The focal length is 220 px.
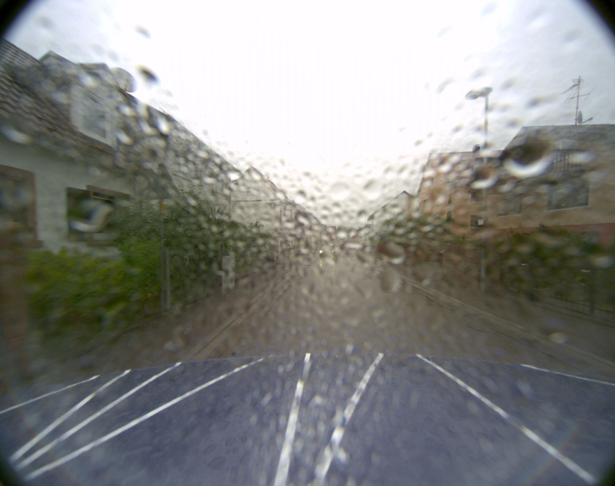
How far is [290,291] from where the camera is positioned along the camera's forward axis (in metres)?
7.77

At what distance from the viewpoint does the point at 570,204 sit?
1153 cm

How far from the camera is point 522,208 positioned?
1433 cm

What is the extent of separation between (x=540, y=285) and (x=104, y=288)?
11.3 m

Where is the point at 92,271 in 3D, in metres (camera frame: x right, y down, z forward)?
(-3.63, 0.43, 3.63)

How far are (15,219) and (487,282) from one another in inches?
462

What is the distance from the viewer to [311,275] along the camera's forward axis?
11.3 metres

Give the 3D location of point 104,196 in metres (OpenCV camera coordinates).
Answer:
(-5.55, -1.33, 5.87)

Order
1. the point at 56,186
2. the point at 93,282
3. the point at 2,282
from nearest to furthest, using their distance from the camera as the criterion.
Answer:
the point at 2,282 → the point at 93,282 → the point at 56,186

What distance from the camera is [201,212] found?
6255 mm

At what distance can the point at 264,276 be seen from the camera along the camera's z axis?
10.5 m

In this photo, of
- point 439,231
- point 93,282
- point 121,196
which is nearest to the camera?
point 93,282

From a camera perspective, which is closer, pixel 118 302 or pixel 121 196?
pixel 118 302

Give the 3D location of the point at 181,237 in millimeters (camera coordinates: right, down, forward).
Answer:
(-3328, -195, 5645)

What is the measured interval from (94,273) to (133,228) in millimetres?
2039

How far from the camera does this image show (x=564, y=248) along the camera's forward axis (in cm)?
652

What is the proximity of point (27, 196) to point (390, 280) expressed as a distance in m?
11.1

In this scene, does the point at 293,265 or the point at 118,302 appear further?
the point at 293,265

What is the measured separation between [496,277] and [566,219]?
31.6ft

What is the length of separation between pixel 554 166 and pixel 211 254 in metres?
16.7

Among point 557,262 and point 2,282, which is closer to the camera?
point 2,282

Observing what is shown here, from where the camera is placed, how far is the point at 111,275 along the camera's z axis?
3619mm

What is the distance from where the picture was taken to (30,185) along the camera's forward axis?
4.38 meters
